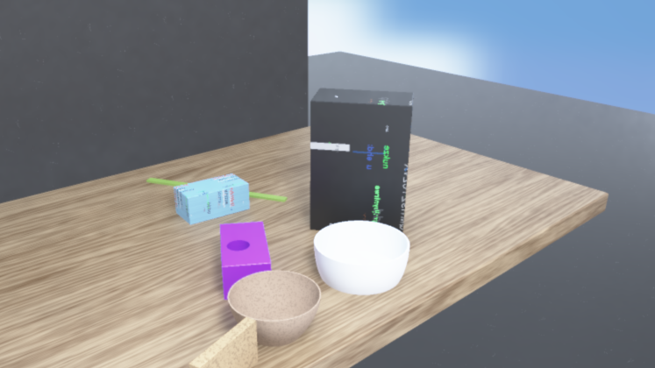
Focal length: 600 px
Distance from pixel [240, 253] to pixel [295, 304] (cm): 8.1 cm
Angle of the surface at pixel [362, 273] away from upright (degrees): 3 deg
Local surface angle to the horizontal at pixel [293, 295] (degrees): 64 deg
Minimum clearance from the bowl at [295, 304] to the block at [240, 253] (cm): 1.7 cm
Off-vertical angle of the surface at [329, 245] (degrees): 11 deg
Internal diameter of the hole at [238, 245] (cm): 2.4 cm
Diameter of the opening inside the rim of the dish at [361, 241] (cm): 9.7 cm
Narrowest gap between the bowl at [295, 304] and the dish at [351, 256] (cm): 4.3 cm
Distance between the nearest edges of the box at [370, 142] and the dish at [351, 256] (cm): 4.2 cm
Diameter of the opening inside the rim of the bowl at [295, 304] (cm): 8.1 cm
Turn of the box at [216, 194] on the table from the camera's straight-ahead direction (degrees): 53 deg
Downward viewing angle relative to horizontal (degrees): 22 deg
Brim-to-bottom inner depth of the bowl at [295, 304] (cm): 3.7 cm
